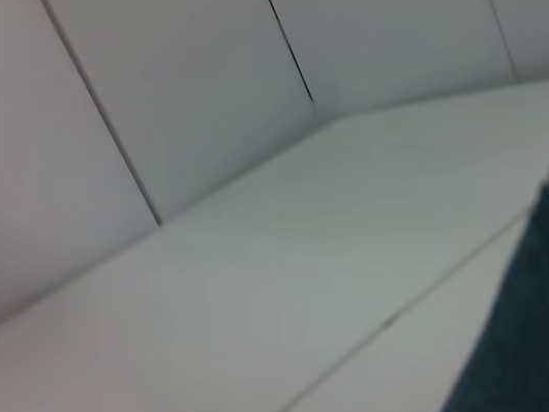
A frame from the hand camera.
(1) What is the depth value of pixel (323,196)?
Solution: About 71.4 centimetres from the camera.
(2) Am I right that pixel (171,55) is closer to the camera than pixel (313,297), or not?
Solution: No
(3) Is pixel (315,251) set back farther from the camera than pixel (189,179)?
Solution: No
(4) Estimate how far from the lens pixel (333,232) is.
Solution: It's roughly 59.8 centimetres from the lens.
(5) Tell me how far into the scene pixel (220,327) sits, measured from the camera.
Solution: It's about 51.1 centimetres away.
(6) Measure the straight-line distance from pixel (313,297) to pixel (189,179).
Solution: About 55.6 centimetres, straight-line.
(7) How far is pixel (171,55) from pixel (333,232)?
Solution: Estimated: 52.3 centimetres.
